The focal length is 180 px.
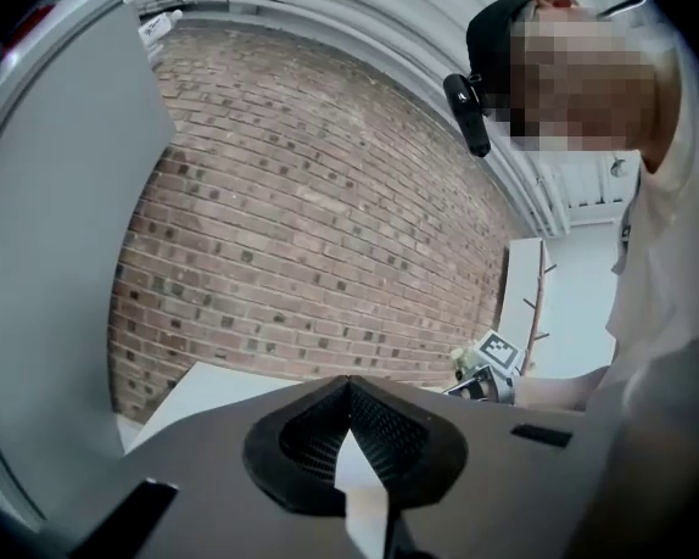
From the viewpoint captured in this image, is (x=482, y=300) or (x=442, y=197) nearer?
(x=442, y=197)

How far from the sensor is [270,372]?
24.08 inches

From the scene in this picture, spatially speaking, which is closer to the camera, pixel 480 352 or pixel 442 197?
pixel 480 352

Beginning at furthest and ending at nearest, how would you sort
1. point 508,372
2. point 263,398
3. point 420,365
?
point 420,365
point 508,372
point 263,398

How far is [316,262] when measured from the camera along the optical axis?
26.86 inches

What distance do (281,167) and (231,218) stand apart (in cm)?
27.2

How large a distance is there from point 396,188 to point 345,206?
30.5 centimetres

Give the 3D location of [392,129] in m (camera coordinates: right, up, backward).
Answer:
(0.234, 0.823, -0.835)

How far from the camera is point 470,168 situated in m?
1.140

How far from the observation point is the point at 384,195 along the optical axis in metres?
0.803

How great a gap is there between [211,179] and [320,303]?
62.0cm

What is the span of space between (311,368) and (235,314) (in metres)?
0.351

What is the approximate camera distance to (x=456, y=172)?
1.049m

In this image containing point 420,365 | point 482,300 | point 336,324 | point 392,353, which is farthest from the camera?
point 482,300

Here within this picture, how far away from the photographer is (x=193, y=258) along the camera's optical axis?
0.510 m

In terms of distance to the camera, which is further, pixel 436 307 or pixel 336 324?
pixel 436 307

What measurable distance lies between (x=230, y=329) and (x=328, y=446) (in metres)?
0.633

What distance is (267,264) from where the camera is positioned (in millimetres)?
612

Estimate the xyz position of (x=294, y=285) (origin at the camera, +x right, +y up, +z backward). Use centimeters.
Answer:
(-20.2, -2.2, -65.1)

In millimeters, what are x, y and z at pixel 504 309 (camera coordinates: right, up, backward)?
(1216, -230, -1171)

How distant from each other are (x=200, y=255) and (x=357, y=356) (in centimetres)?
72.2

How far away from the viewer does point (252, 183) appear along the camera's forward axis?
1.917 ft

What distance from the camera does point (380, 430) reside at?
71mm
